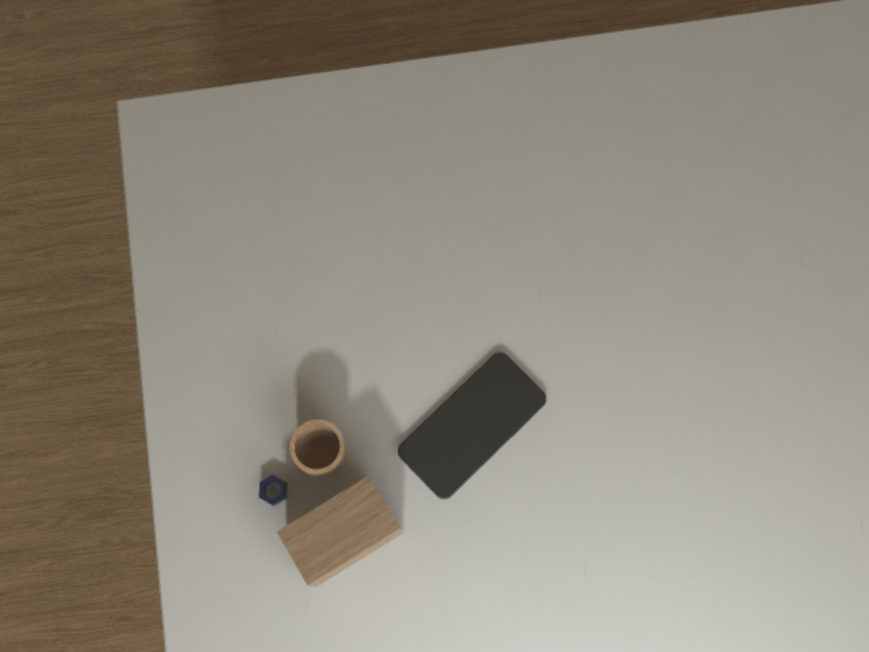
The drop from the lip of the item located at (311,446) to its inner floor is 0.05 m.
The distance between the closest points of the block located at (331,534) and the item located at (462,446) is 0.04 m.
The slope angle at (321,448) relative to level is 0°.
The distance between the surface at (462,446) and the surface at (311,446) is 0.15 m.
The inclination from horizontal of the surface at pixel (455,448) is 0°.
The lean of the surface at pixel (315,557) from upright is 90°.
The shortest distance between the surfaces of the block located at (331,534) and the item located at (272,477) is 0.03 m.
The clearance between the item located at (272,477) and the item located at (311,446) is 0.02 m.
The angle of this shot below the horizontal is 77°.
